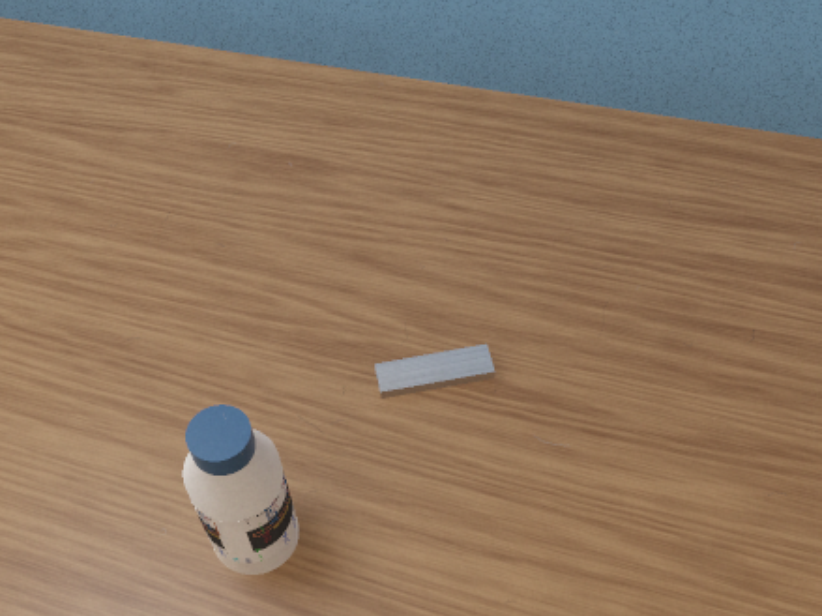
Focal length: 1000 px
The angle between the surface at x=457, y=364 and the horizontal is 0°.
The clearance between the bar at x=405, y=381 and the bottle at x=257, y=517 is 8 centimetres.
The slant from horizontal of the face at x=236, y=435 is 1°.
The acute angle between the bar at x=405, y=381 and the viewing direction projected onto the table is 81°.
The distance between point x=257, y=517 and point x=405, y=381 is 14 centimetres.
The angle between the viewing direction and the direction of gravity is 39°.
